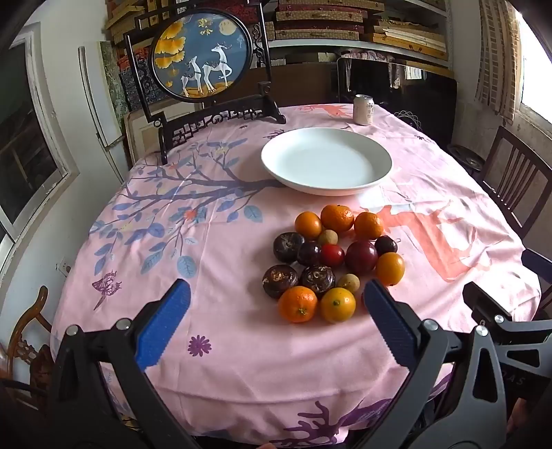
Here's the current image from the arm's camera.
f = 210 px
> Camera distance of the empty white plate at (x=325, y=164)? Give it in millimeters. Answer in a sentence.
The estimated depth of the empty white plate at (x=325, y=164) from the camera is 401mm.
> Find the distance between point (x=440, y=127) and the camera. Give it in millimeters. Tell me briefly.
Along the camera's viewing axis, point (x=440, y=127) is 1101mm out.
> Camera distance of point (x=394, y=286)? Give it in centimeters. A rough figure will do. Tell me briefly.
Point (x=394, y=286) sits 21cm from the camera.
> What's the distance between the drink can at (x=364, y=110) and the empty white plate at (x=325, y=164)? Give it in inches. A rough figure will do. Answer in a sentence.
The direct distance between the drink can at (x=364, y=110) and the empty white plate at (x=325, y=164) works out to 12in.
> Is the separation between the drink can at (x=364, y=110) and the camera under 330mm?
no
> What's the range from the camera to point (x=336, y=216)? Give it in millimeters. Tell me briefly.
Point (x=336, y=216) has a depth from the camera of 263mm.
